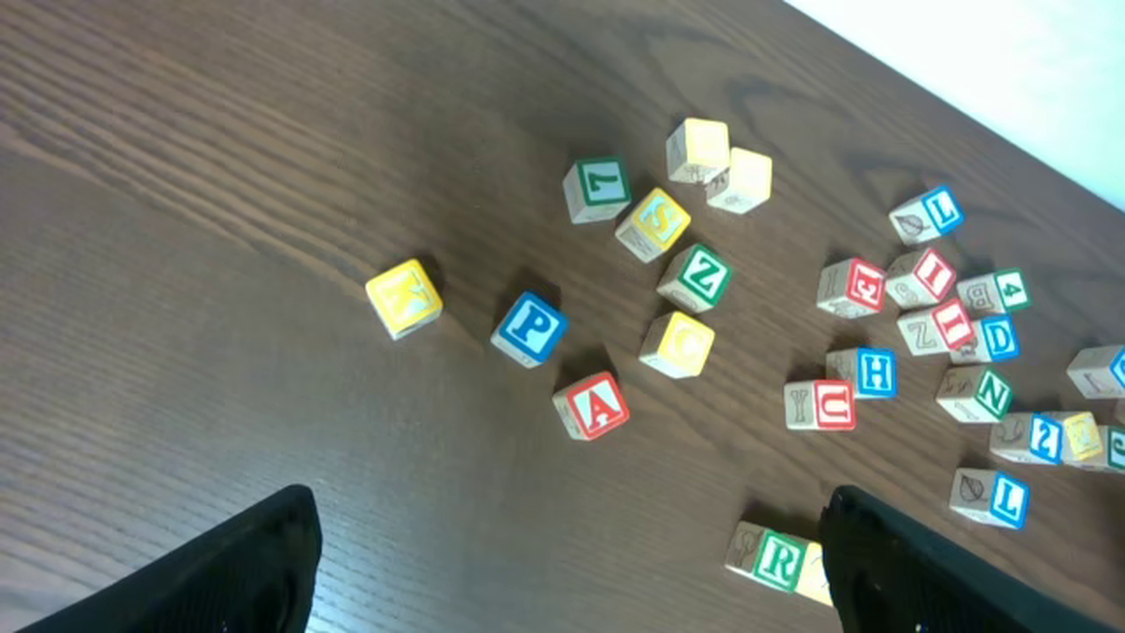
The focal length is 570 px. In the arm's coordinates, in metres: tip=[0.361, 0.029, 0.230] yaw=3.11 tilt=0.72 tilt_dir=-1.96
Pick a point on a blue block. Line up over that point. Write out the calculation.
Blue block: at (876, 366)
Where the gripper would land: (438, 461)
Error right in the image ~ 0.274 m
Error up in the image ~ 0.062 m
Image right, in the arm's axes = (cos(yaw), sin(yaw)) = (cos(3.11), sin(3.11)) = (-1.000, 0.032)
Image up, in the arm's axes = (-sin(yaw), cos(yaw)) = (-0.032, -1.000)
Move = error right * image right + error up * image up = 0.274 * (-1.000, 0.032) + 0.062 * (-0.032, -1.000) = (-0.276, -0.053) m
Target = tip + move = (0.361, 0.029) + (-0.276, -0.053) = (0.085, -0.024) m
Length of the move = sqrt((-0.276)**2 + (-0.053)**2) = 0.281 m
Lined up before the move (within 0.02 m)? 0.281 >= 0.02, so no
